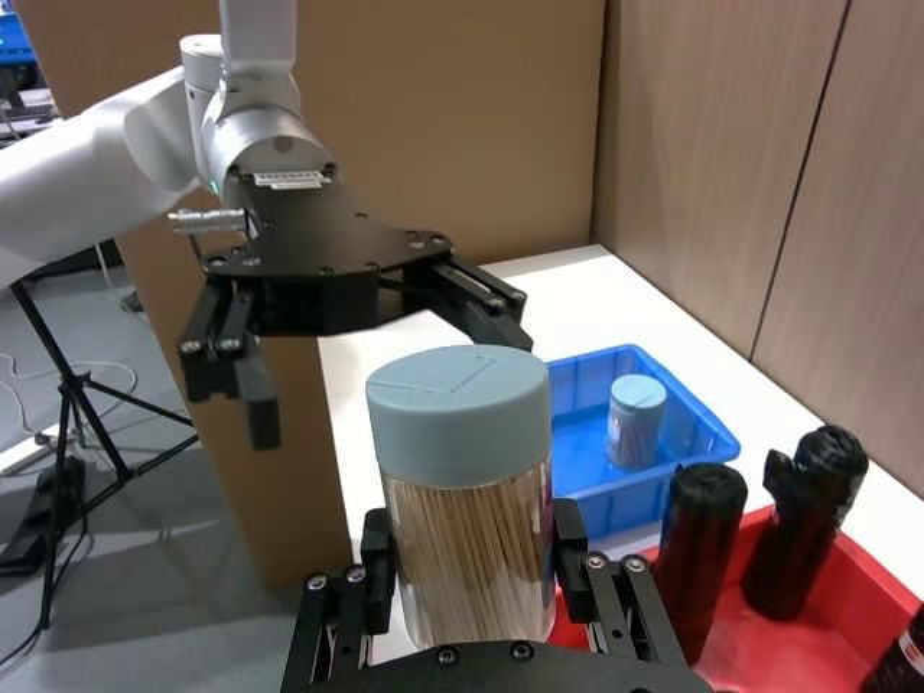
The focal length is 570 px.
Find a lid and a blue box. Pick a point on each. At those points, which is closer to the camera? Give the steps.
Lid: at (459, 419), depth ≈ 12.9 cm
Blue box: at (617, 498), depth ≈ 46.8 cm
Depths: 12.9 < 46.8
Closer to the camera: lid
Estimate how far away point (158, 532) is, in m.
1.333
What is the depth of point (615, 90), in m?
0.850
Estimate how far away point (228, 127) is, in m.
0.274
